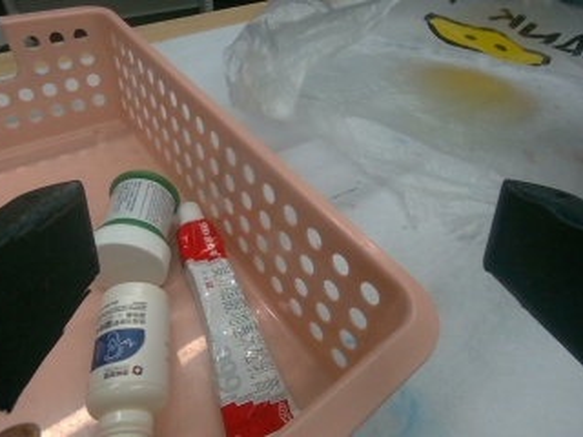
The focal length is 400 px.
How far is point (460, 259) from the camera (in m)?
0.239
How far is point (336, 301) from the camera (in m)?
0.156
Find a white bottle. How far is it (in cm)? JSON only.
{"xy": [130, 359], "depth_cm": 15.3}
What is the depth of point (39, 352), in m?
0.065
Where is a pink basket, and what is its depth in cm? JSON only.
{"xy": [99, 113], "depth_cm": 30.1}
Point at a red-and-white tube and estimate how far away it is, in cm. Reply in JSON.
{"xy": [255, 403], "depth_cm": 16.5}
